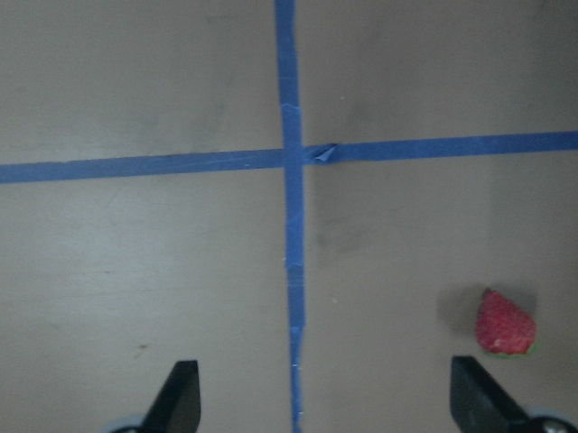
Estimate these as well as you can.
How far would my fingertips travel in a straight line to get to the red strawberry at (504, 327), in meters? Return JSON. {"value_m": 0.122}
